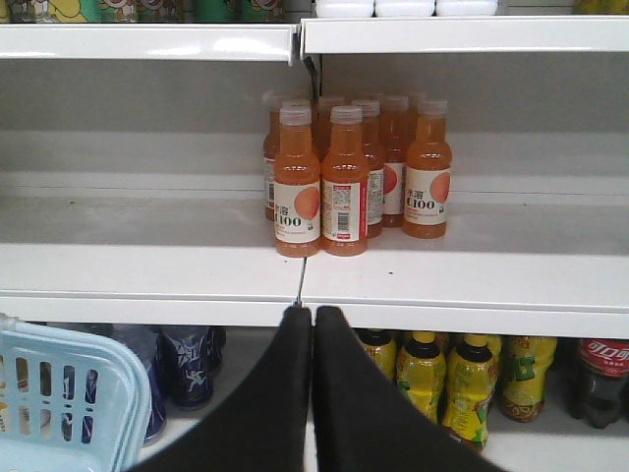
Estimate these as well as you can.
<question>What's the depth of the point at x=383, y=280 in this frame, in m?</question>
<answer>0.60 meters</answer>
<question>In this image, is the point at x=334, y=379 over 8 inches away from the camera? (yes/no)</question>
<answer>No</answer>
